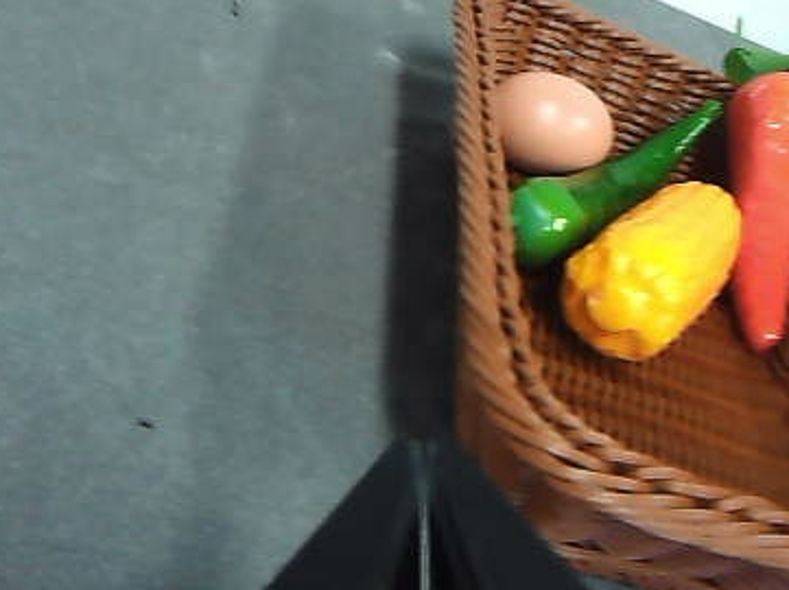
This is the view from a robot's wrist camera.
the brown wicker basket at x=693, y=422 lateral offset from jaws ... 9.5 cm to the right
forward gap from fingertips along the approach axis to the orange-yellow corn ... 19.7 cm
distance from fingertips to the green pepper ... 27.4 cm
the orange-yellow corn horizontal side vs hand ... right
the brown wicker basket range from camera ... 35.4 cm
fingers to the red-orange carrot forward along the gripper's pointing direction ... 30.3 cm
lateral correction for the red-orange carrot ... right
